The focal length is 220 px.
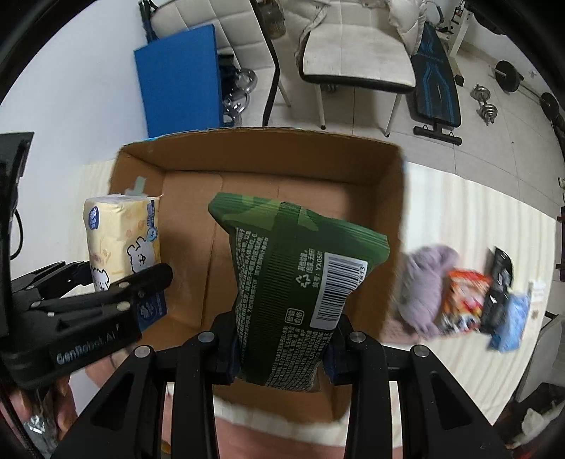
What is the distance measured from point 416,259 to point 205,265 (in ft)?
0.869

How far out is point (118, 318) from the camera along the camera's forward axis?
0.237 feet

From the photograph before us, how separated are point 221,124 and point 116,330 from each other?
64.8 centimetres

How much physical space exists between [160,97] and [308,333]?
773mm

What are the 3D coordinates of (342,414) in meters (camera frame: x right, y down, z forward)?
(0.054, 0.155, 0.141)

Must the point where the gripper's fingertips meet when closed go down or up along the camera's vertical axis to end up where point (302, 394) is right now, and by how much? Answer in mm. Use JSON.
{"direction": "down", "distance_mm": 118}

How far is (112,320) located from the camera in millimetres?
69

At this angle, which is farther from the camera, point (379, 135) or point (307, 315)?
point (379, 135)

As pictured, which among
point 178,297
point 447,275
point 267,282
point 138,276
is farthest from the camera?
point 178,297

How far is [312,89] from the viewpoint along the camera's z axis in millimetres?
967

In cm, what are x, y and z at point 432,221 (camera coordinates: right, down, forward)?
(18.9, -2.3, 22.2)

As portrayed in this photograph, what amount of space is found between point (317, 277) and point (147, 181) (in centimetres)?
30.3

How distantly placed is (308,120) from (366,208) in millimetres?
931

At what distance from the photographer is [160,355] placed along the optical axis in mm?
67

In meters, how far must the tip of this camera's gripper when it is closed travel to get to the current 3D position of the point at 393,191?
0.121

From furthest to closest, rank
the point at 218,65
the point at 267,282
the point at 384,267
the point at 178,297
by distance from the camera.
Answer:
the point at 218,65 → the point at 178,297 → the point at 384,267 → the point at 267,282

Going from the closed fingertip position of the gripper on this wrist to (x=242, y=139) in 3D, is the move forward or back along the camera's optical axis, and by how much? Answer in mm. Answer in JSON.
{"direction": "forward", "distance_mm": 49}

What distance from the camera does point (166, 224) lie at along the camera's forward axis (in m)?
0.297

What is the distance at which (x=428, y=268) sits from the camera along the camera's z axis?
0.647 feet

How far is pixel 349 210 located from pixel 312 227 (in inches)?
7.03

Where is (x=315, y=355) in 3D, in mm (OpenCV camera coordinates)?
(14, 47, 79)

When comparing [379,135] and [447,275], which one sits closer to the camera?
[447,275]

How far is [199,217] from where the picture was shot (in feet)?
0.931

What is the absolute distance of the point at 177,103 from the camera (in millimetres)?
526

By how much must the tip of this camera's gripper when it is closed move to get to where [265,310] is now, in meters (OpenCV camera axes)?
(-0.007, -0.012, -0.056)

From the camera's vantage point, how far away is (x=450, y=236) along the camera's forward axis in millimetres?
216

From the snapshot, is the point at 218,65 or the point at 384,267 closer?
the point at 384,267
